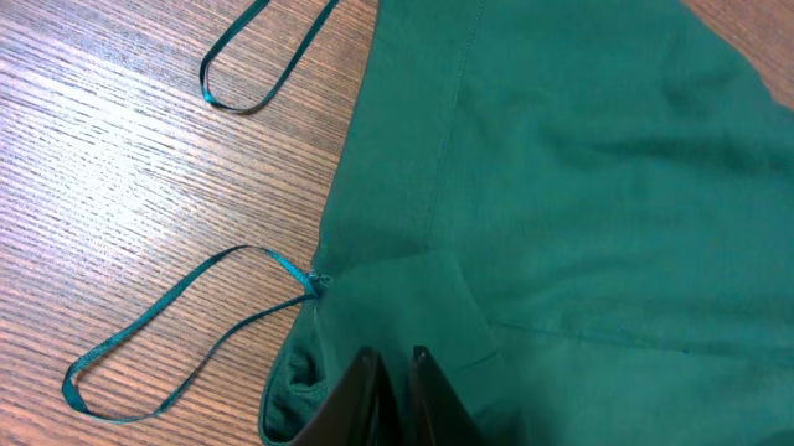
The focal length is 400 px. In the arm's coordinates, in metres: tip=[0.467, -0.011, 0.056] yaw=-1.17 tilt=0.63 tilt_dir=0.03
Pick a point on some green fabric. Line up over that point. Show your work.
Green fabric: at (558, 240)
Where the gripper would land: (354, 332)
Gap right in the image: about 0.089 m
Gap up in the image: about 0.036 m
Image right, in the arm's axes = (cos(yaw), sin(yaw)) = (cos(-1.17), sin(-1.17)) = (0.390, -0.921)
Image up, in the arm's axes = (-sin(yaw), cos(yaw)) = (0.921, 0.390)
Move = gap right * image right + gap up * image up = 0.089 * (0.390, -0.921) + 0.036 * (0.921, 0.390) = (0.068, -0.068) m
New position = tip + move = (0.467, -0.011) + (0.068, -0.068) = (0.535, -0.079) m
Length of the move = sqrt(0.068^2 + (-0.068)^2) = 0.096 m
Lined up before the move (within 0.02 m)? 0.096 >= 0.02, so no
